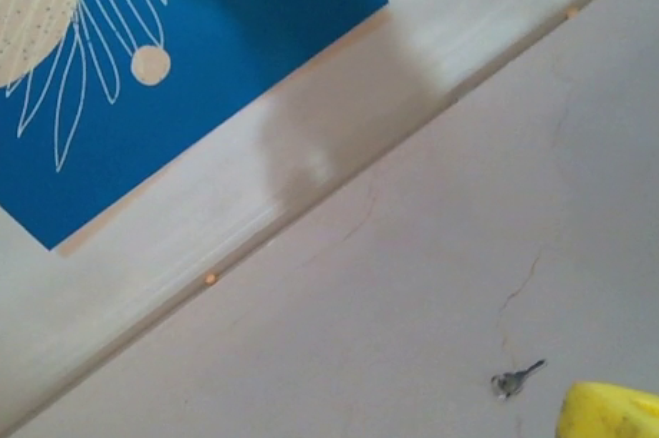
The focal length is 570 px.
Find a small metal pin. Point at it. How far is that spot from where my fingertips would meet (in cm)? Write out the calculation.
Where the fingertips would meet: pixel (272, 414), depth ≈ 9.4 cm
Small metal pin: pixel (506, 384), depth ≈ 36.7 cm
Forward = object depth - fingertip depth = 36.7 - 9.4 = 27.3 cm
Right of the fingertips ≈ 15.8 cm
Down from the fingertips ≈ 8.3 cm
Distance = √(forward² + right² + down²) = √(27.3² + 15.8² + 8.3²) = 32.6 cm
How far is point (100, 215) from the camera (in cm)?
55.4
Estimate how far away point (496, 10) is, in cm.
60.2
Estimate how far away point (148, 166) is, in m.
0.55
